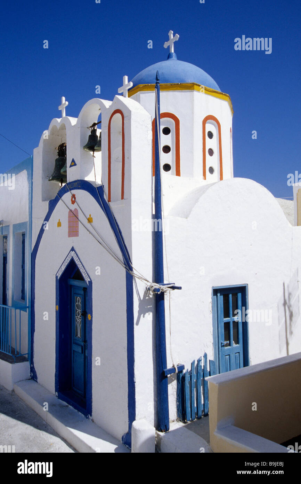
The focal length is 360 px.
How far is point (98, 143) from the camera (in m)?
5.469
